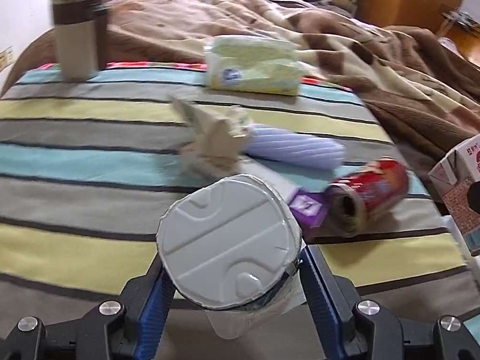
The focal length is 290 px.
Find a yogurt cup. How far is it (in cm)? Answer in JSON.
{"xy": [227, 246], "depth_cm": 9.1}
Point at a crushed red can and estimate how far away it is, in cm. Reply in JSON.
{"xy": [367, 192], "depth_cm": 21.5}
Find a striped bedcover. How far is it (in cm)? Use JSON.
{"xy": [31, 213], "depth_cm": 19.8}
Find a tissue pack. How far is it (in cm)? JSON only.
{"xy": [253, 64], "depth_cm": 39.4}
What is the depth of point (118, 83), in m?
0.372
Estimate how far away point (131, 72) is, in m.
0.403
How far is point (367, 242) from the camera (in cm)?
23.7
